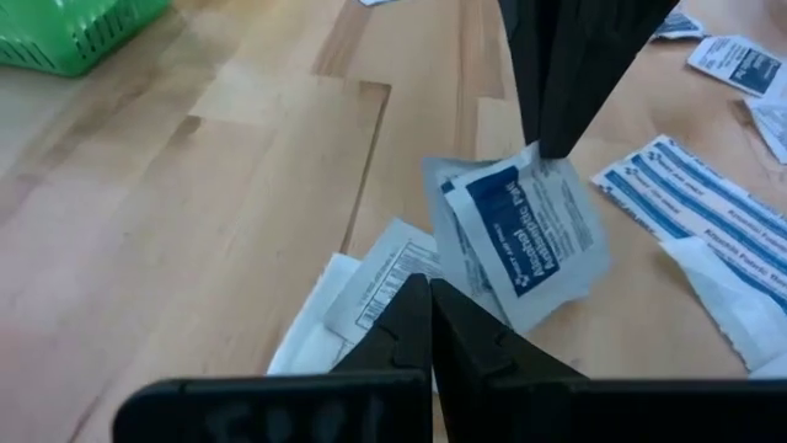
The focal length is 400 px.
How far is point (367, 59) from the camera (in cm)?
21.4
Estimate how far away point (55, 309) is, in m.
0.122
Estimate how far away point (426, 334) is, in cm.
7.3
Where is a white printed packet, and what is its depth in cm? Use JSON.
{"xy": [728, 57], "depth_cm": 23.4}
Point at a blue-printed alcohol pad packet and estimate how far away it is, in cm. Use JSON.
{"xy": [518, 201], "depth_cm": 12.1}
